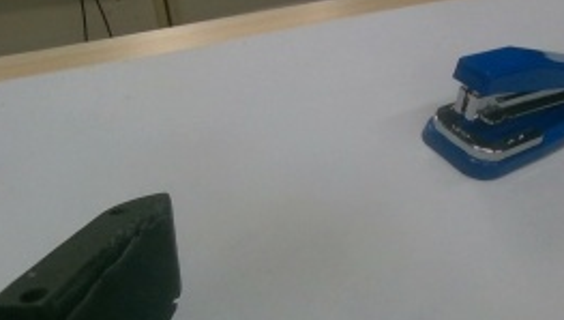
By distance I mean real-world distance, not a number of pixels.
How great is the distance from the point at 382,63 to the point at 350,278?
20.9 centimetres

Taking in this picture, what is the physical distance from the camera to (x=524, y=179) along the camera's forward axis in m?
0.247

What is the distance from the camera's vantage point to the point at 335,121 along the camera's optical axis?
0.298 metres

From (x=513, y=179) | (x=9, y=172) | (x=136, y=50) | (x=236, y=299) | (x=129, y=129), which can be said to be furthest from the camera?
(x=136, y=50)

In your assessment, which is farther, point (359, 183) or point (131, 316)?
point (359, 183)

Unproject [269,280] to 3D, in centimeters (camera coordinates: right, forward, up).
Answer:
(-0.5, 20.3, -5.2)

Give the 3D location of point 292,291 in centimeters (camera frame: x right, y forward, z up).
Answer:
(0.5, 19.7, -5.6)

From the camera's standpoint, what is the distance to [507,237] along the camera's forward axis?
21.4cm

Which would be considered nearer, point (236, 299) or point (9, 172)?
point (236, 299)

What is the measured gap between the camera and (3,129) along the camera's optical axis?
0.987ft

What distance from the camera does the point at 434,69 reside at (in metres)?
0.350

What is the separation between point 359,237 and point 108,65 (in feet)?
0.794

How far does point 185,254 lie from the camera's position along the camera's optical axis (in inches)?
8.55

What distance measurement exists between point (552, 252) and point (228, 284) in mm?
151

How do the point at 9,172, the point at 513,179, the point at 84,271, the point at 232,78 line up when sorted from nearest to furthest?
the point at 84,271, the point at 513,179, the point at 9,172, the point at 232,78

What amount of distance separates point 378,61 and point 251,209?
0.607 ft

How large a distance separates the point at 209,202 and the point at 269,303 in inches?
2.76

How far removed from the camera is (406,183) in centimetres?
24.8

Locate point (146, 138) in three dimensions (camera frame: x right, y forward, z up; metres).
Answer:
(-0.079, 0.290, 0.012)

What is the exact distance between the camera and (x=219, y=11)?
1.559 meters

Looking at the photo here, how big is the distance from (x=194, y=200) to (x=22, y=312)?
18.4 cm

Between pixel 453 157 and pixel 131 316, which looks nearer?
pixel 131 316

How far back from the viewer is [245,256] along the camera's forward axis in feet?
0.701
